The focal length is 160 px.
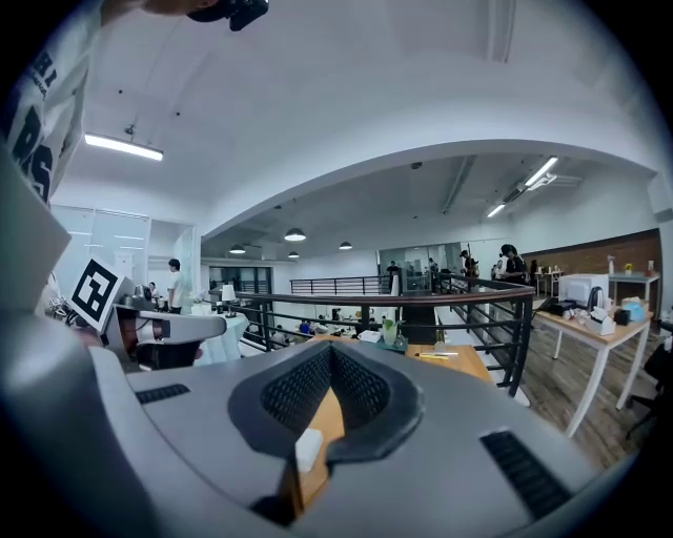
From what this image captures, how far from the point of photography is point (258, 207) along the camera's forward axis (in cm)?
197.2

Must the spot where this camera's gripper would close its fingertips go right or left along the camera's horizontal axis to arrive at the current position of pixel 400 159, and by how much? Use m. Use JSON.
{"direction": "right", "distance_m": 0.586}

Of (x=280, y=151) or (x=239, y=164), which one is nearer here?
(x=280, y=151)

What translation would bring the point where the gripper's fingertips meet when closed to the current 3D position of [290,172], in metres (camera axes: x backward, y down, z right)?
(-1.533, -1.112, -0.474)

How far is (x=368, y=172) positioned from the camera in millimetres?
1376

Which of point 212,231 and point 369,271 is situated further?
point 369,271

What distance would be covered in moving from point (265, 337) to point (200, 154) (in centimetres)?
359.3

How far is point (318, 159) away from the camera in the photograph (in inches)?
57.90

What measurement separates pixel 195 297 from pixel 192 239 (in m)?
2.162

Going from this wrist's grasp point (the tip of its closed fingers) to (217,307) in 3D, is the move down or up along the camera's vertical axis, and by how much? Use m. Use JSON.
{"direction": "down", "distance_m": 0.493}

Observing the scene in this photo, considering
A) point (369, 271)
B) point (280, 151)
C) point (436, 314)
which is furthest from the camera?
point (369, 271)

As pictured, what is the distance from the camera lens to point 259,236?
6266 mm

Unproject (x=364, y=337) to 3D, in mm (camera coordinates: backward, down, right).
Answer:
(-831, 403, 174)

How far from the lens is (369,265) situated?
20.041ft

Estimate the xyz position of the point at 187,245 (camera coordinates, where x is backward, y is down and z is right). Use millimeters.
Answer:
(-2716, -434, -3126)

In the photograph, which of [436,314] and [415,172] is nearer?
[415,172]

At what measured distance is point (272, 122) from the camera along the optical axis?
1833 mm

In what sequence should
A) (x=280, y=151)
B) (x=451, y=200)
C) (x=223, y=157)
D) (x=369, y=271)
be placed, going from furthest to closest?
(x=369, y=271)
(x=451, y=200)
(x=223, y=157)
(x=280, y=151)

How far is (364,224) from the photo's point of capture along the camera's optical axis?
597.5 cm

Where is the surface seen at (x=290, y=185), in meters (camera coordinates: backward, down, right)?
(-1.622, -0.885, -0.465)

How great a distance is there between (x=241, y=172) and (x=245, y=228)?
4.345 metres

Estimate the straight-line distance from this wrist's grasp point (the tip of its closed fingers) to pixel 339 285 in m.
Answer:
6.633

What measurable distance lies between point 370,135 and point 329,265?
569.2 cm

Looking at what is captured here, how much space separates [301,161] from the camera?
158.0 cm

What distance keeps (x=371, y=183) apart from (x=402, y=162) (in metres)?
2.919

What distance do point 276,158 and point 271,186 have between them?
17.16 inches

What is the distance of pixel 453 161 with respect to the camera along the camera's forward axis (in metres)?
2.709
